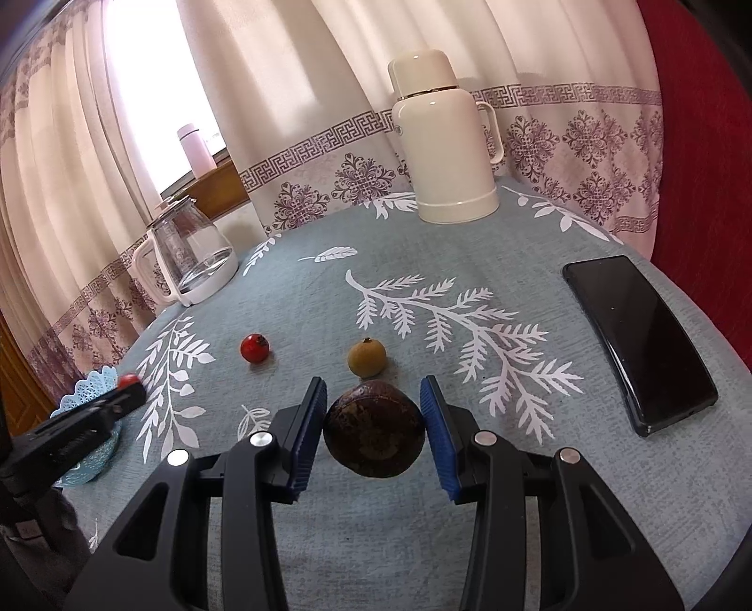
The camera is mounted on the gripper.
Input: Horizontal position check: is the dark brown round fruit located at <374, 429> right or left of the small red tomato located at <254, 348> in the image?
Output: Right.
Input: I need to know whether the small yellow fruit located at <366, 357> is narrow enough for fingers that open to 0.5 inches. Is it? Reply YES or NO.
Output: NO.
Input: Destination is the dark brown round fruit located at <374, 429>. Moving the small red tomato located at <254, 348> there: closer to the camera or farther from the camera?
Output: Closer.
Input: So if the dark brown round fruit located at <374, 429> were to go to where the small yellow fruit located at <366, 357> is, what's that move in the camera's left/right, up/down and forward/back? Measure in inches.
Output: Left 0.2 inches; up 0.4 inches; forward 4.0 inches.
